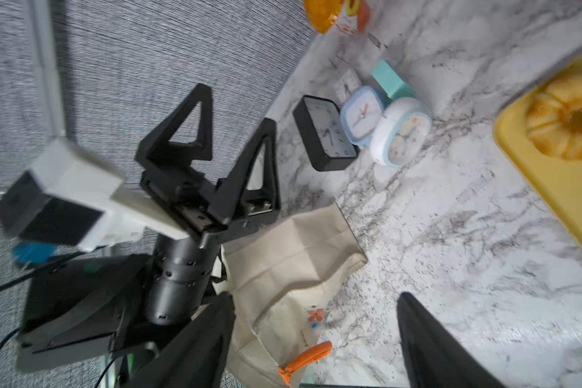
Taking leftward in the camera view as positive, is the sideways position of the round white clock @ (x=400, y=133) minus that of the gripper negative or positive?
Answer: negative
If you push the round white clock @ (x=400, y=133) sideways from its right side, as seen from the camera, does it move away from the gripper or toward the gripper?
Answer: toward the gripper
